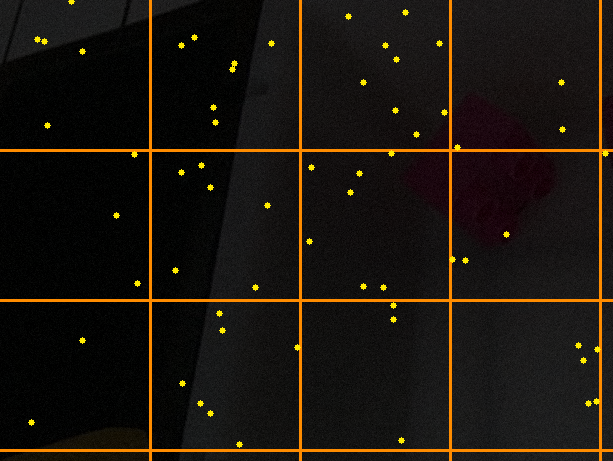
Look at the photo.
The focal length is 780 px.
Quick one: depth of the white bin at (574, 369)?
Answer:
20 centimetres
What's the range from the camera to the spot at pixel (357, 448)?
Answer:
20 centimetres
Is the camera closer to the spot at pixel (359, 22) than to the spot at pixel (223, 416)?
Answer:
no
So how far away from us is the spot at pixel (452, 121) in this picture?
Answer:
21 centimetres
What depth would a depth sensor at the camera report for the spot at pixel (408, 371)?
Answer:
22 centimetres
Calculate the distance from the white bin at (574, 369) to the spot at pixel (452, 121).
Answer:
7 centimetres
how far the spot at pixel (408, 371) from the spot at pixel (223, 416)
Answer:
7 centimetres
